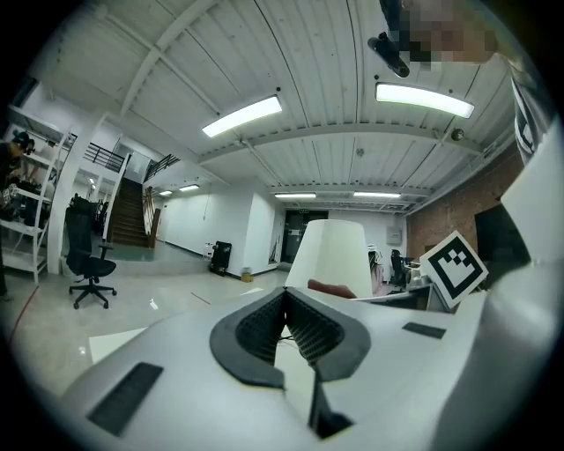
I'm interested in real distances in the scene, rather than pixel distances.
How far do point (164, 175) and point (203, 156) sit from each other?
2.378 m

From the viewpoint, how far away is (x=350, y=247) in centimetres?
24.7

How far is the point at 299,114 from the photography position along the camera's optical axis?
1.578 m

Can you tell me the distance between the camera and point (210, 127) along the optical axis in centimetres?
142.5

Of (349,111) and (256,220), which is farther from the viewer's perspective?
(256,220)

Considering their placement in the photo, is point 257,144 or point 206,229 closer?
point 257,144

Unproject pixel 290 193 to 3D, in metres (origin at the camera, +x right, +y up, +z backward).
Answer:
(0.213, 0.826, -3.533)

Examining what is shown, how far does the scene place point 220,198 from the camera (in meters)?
3.803

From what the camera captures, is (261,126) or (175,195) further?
(175,195)

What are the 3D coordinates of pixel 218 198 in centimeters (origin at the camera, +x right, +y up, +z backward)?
(-198.6, 78.0, -383.8)

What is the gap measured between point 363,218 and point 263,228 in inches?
134.40

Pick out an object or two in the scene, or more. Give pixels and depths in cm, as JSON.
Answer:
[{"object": "lamp", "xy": [330, 257], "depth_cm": 24.4}]

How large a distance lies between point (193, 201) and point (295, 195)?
3620 mm

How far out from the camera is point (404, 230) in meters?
3.596

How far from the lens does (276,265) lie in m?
4.791

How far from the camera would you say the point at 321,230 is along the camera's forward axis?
0.276 metres

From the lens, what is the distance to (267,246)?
4.217m

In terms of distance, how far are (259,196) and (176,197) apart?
394.5 cm
